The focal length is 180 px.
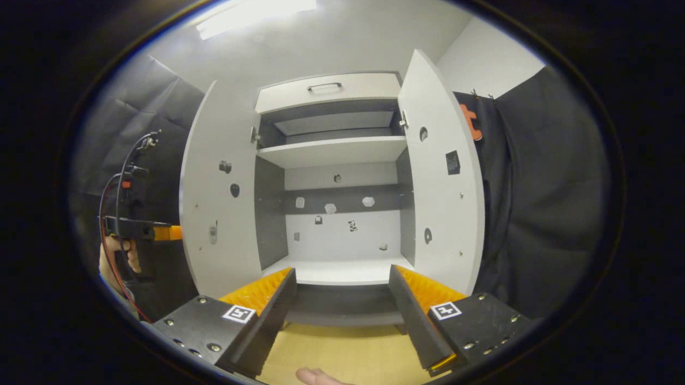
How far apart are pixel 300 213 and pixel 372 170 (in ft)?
1.19

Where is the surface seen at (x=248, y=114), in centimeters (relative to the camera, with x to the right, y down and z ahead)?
(-29.4, -28.1, 44.5)

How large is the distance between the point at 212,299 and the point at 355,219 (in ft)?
2.16

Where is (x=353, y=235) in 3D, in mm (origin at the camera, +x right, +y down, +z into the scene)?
(47, 200, 702)

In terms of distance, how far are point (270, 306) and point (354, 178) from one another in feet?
2.15

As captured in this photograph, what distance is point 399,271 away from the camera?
13.2cm

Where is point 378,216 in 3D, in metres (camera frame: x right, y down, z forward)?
(0.146, 0.109, 0.697)

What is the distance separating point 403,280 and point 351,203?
0.59 m

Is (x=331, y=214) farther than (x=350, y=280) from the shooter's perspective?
Yes

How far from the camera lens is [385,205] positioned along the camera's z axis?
2.282ft

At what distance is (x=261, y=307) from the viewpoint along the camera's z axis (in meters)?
0.07

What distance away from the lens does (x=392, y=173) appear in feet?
2.29

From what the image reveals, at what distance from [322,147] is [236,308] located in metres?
0.48

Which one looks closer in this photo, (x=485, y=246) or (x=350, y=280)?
(x=350, y=280)

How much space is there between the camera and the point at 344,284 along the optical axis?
44.5 cm

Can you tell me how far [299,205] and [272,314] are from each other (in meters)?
0.67

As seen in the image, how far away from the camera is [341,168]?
71.8 cm

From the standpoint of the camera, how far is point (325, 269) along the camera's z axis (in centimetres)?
56.9

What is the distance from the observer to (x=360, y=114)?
22.74 inches

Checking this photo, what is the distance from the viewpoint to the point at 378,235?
69.3 cm

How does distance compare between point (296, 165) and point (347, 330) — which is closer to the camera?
point (347, 330)
